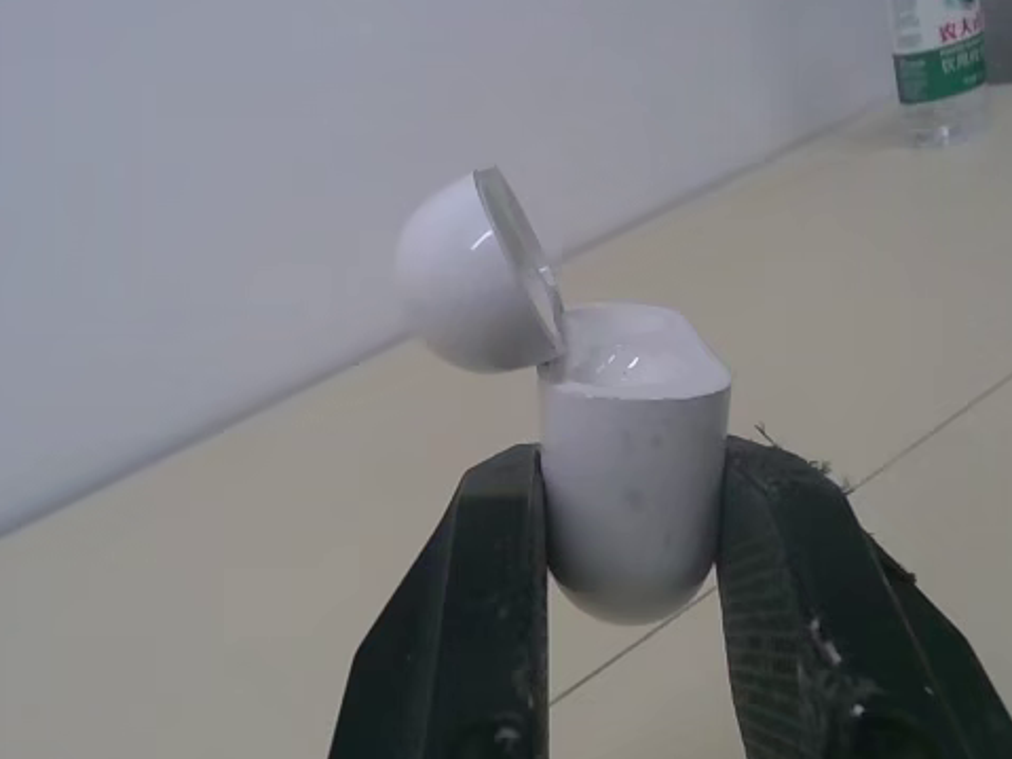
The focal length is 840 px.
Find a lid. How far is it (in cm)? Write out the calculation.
Location: (480, 294)
Edges: (435, 193), (510, 368)
Size in pixels = sqrt((510 - 435)^2 + (368 - 193)^2) = 190 px
Real size: about 1.9 cm
Depth = focal length * real size / size in pixels = 840 * 1.9 / 190 = 8.4 cm
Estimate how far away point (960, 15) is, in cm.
63.7
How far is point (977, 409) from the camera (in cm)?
34.0
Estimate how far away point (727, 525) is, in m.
0.09
